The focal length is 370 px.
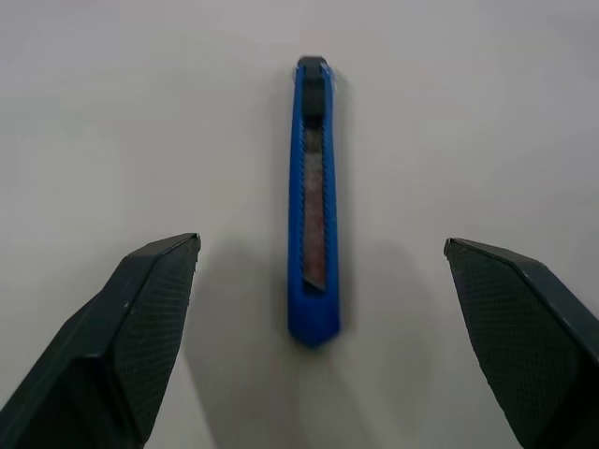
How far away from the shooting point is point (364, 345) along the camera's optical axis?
0.105 m

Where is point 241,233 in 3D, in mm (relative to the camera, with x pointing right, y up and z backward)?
(-18, -2, -115)

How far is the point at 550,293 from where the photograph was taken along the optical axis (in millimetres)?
65

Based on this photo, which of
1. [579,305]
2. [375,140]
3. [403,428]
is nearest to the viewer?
[579,305]

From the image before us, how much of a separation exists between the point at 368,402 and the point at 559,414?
1.90 inches

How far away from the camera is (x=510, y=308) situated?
7.3cm

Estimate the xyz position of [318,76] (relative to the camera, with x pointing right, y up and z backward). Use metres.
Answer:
(0.008, 0.060, -0.147)

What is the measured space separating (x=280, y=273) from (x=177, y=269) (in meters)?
0.035

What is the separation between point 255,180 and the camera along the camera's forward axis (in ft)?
0.403

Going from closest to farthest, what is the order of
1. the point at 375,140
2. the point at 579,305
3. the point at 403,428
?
the point at 579,305, the point at 403,428, the point at 375,140

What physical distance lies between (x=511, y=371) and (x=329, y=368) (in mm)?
47

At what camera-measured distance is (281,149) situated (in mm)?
129

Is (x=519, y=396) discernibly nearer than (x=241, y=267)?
Yes

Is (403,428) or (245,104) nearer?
(403,428)

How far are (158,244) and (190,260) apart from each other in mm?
10

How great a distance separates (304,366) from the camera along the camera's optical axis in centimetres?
10.3

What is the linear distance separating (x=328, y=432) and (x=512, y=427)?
0.044 metres

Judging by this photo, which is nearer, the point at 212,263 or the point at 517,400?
the point at 517,400

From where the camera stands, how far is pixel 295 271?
103 millimetres

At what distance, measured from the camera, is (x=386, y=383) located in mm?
100

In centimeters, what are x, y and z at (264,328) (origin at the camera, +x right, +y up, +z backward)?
(-1.0, -2.9, -10.5)

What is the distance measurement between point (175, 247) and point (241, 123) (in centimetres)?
7.0

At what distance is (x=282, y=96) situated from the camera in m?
0.144
